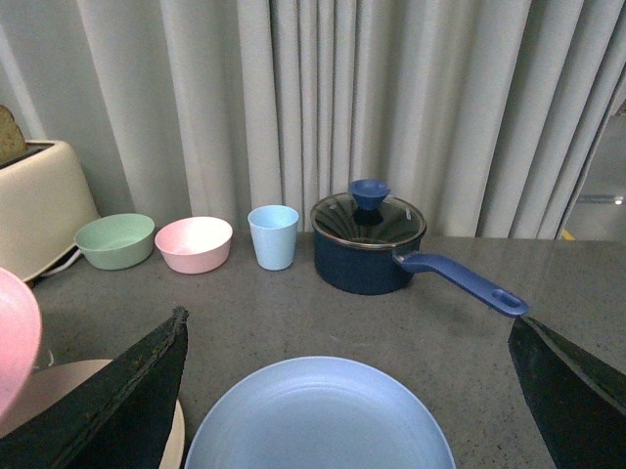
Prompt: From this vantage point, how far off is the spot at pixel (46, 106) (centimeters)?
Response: 61.6 cm

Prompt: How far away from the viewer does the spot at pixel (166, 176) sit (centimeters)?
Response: 70.1 cm

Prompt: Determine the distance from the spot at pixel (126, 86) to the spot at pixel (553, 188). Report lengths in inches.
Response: 28.1 in

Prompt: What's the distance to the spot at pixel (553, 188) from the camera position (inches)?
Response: 26.0 in

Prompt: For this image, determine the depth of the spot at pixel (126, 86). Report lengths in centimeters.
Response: 59.2 cm

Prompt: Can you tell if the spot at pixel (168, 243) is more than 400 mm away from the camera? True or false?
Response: True

